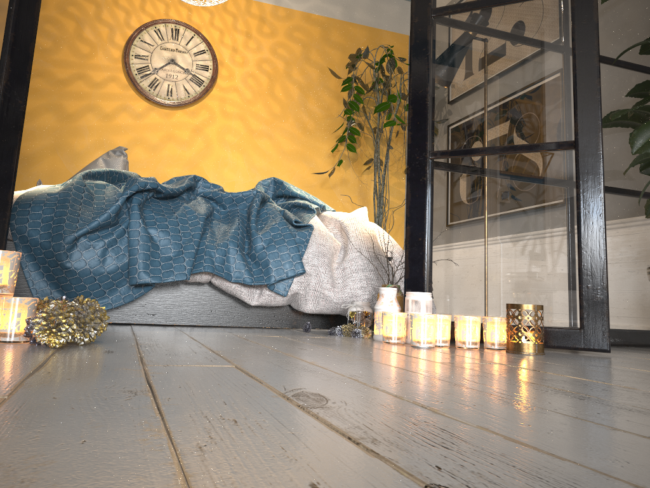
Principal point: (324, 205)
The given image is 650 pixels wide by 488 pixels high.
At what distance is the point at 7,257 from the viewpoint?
1.22m

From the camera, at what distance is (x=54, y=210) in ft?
6.57

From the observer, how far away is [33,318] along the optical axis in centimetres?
120

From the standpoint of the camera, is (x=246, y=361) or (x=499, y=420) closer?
(x=499, y=420)

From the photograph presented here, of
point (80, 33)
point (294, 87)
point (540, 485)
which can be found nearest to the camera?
point (540, 485)

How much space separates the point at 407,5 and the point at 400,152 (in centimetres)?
144

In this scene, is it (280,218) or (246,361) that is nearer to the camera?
(246,361)

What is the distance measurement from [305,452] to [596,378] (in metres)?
0.83

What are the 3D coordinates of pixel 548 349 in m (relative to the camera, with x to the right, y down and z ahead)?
(0.74, 0.48, 1.87)

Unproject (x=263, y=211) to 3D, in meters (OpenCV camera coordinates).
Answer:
(-0.26, 0.03, 2.37)

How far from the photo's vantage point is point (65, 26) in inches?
167

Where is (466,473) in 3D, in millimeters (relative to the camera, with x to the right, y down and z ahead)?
(106, 201, 421)

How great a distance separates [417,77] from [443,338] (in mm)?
965

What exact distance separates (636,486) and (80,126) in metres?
4.37

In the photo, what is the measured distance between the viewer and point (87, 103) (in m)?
4.23

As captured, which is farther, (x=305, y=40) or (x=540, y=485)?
(x=305, y=40)

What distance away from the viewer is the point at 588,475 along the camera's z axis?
0.43 meters

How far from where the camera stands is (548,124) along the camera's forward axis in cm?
187

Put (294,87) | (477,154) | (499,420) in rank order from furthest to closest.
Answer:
(294,87)
(477,154)
(499,420)

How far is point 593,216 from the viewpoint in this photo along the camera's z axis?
175 centimetres

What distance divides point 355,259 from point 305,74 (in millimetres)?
2916

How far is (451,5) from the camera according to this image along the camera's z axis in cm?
209

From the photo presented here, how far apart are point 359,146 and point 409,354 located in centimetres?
366
